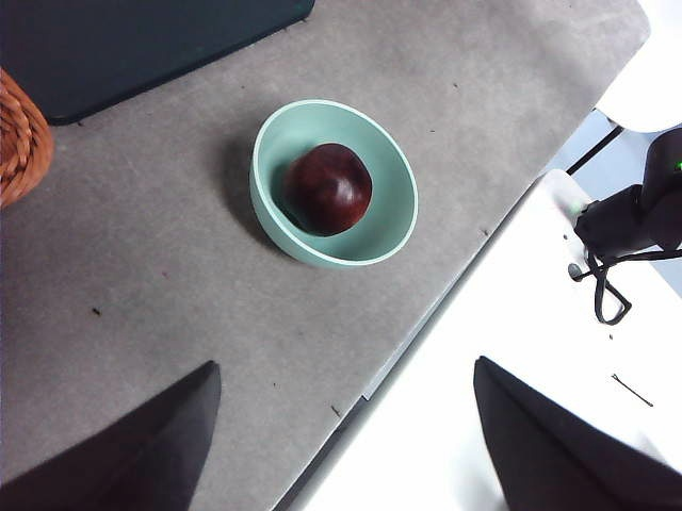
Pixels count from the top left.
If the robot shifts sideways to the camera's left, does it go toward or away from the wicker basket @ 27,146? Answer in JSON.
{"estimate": "toward"}
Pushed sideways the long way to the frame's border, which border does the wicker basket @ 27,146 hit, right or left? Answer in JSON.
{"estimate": "right"}
